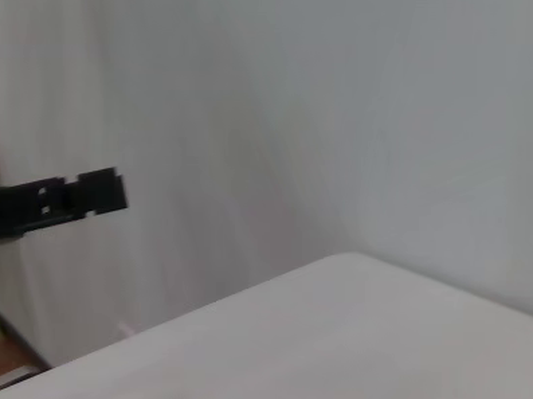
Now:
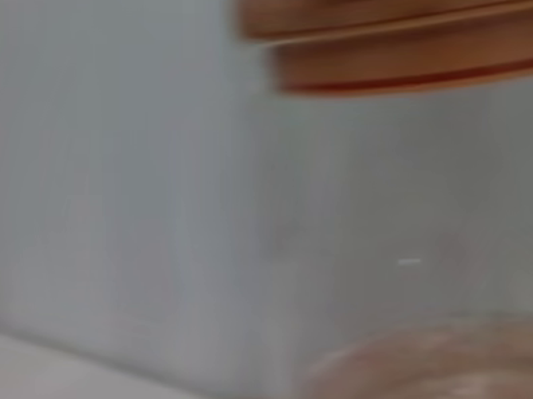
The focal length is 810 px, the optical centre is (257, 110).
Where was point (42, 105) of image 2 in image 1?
[438, 1]
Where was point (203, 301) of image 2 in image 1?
out of view
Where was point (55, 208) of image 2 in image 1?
[442, 119]
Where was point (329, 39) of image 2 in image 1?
out of view
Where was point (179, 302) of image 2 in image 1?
out of view
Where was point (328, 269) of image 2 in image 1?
out of view
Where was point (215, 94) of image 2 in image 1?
out of view
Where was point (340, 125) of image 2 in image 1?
out of view
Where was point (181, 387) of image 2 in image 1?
out of view
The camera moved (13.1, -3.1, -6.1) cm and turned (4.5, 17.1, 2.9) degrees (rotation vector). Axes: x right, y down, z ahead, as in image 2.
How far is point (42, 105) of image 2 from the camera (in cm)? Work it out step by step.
In image 1: (438, 1)
Lens distortion: small
With the camera's turn undone = (438, 1) rotated by (-4.5, -17.1, -2.9) degrees = (189, 65)
Disparity in x = 189 - 42 = 147 px
Pixels from centre = 189 - 257 = -68 px
Depth = (focal length * move right - pixels from centre * move ahead) / disparity = (810 * 13.1 - (-68) * (-6.1)) / 147 = (10611 - 414.8) / 147 = 10196.2 / 147 = 69.4 cm
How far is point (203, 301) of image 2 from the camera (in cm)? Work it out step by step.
In image 1: out of view, so can't triangulate
Estimated depth ≈ 62.6 cm
